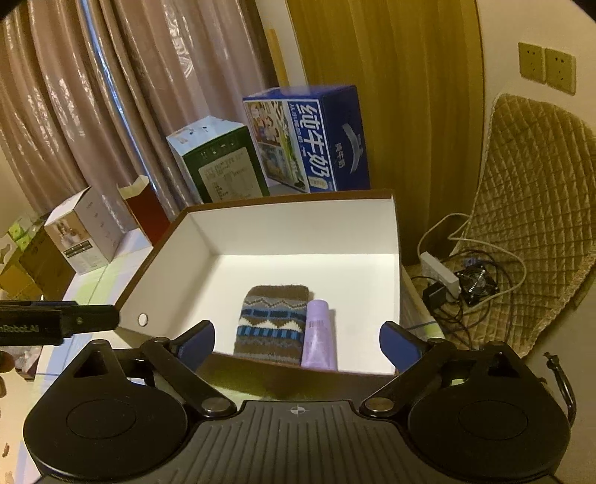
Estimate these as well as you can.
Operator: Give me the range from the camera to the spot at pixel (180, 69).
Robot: 102.7cm
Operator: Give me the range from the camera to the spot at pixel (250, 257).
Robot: 49.1cm
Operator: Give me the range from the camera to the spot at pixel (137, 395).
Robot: 5.3cm
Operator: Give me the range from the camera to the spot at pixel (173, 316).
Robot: 41.1cm
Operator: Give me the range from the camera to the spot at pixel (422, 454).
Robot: 4.0cm
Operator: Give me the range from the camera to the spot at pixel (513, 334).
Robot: 54.5cm
